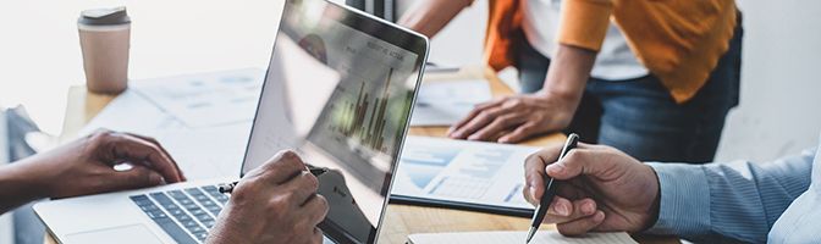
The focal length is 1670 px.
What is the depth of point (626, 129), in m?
2.566
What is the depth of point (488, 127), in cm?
229.9
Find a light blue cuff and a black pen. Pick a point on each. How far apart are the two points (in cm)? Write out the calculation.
Light blue cuff: at (682, 200), depth ≈ 198.4 cm
Black pen: at (233, 184), depth ≈ 184.8 cm
Difference across the image ≈ 51.9 cm
Depth difference = 198.4 − 184.8 = 13.6 cm
Total distance = √(difference across the image² + depth difference²) = √(51.9² + 13.6²) = 53.7 cm
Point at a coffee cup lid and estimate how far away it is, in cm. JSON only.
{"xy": [104, 16], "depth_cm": 243.6}
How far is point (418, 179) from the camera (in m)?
2.110
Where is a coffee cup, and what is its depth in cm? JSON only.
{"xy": [105, 49], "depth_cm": 244.9}
